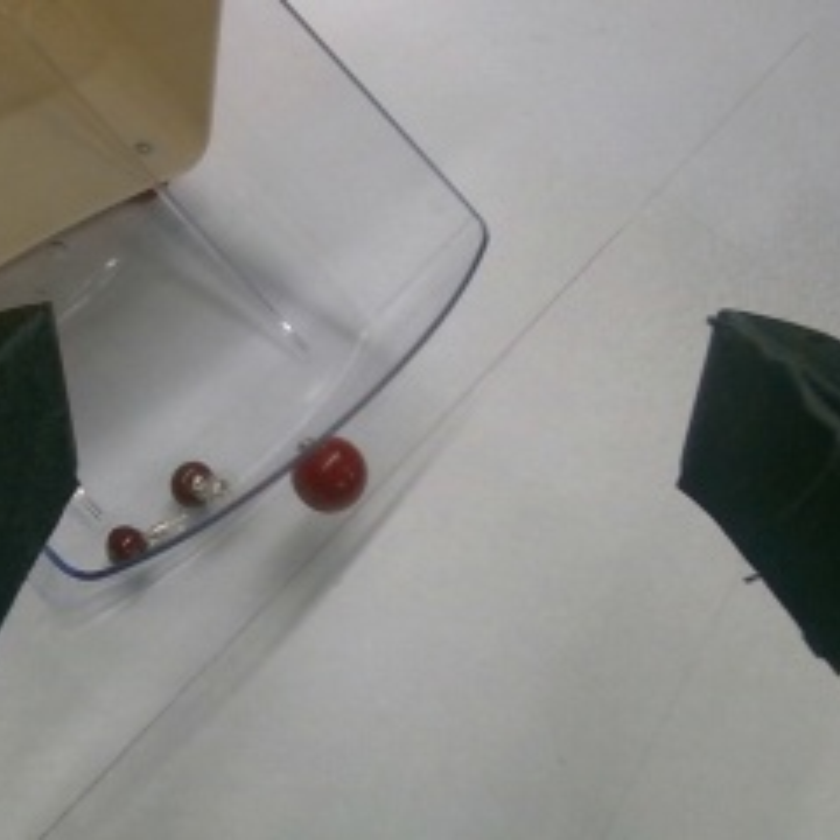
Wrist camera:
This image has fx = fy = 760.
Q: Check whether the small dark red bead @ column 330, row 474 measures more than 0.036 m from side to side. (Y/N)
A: N
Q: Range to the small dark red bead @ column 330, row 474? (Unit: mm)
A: 167 mm, roughly.
